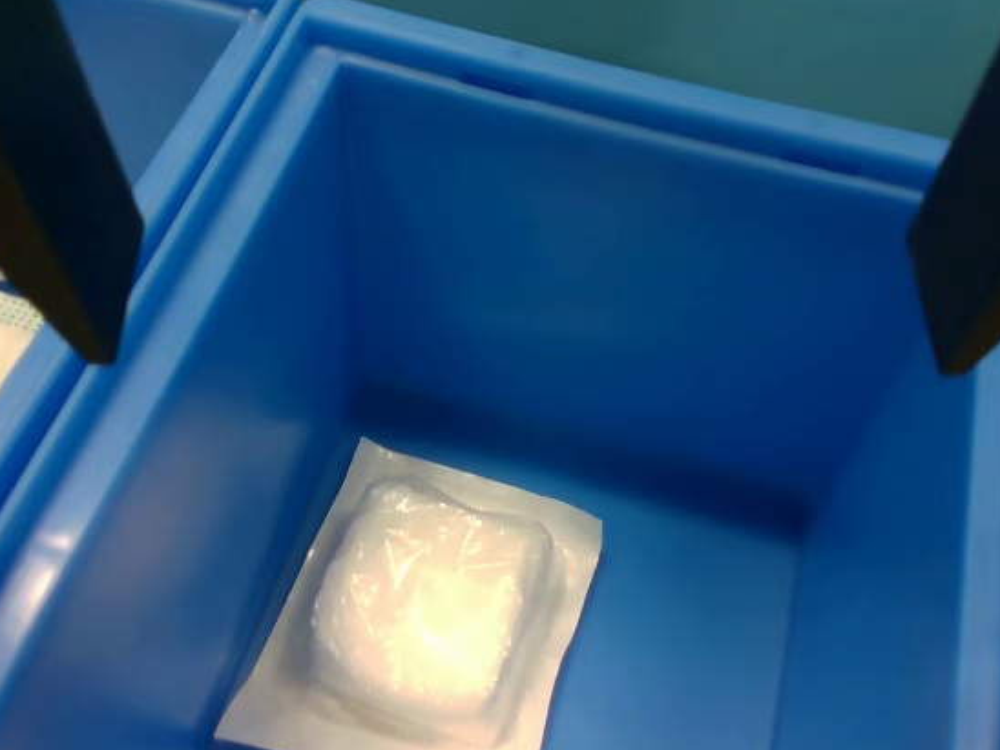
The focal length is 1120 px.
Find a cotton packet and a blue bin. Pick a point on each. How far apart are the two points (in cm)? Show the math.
Cotton packet: at (411, 659), depth: about 26.2 cm
Blue bin: at (614, 291), depth: about 27.5 cm
Difference across the image: about 9.9 cm
Depth difference = 27.5 - 26.2 = 1.3 cm
Straight-line distance = sqrt(difference across the image^2 + depth difference^2) = sqrt(9.9^2 + 1.3^2) = 10.0 cm
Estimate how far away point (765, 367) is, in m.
0.283
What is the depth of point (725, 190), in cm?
24.1
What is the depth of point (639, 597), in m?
0.313
